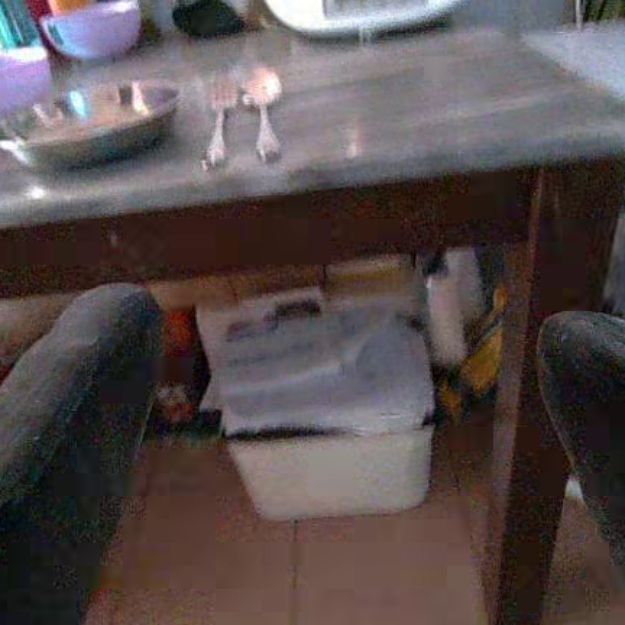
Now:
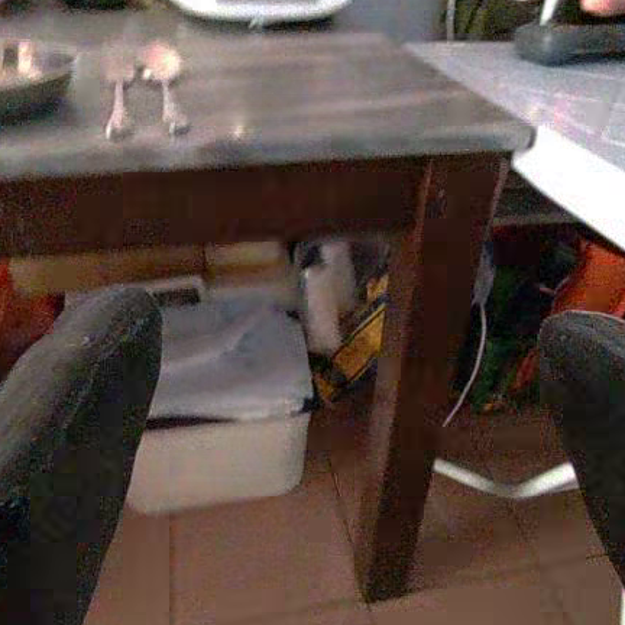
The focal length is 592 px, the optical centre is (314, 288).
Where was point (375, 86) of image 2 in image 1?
[482, 89]
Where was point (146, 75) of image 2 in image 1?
[247, 102]
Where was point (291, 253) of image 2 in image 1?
[413, 262]
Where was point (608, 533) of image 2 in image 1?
on the gripper
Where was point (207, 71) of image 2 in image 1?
[308, 91]
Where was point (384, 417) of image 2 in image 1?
[505, 439]
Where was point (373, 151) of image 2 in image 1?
[474, 162]
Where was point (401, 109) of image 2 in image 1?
[508, 113]
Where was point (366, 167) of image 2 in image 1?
[467, 179]
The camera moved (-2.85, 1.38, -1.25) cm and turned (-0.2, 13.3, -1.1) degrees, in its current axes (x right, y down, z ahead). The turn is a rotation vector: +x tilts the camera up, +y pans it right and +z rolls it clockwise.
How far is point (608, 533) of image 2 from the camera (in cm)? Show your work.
Same point in image 1: it moves with the camera, so can't triangulate
Depth by eye ≈ 8.2 cm
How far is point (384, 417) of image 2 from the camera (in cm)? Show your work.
Same point in image 1: (505, 439)
Lens distortion: small
With the camera's turn undone = (505, 439) rotated by (0.2, -13.3, 1.1) degrees = (359, 432)
Shift in x = 359 - 384 = -25 px
Pixels from centre = 359 - 314 = 45 px
Depth = (focal length × move right - pixels from centre × move ahead) / shift = (592 × (-2.85) - 45 × (-1.25)) / (-25) = (-1687.2 - (-56.25)) / (-25) = -1630.95 / (-25) = 65.2 cm
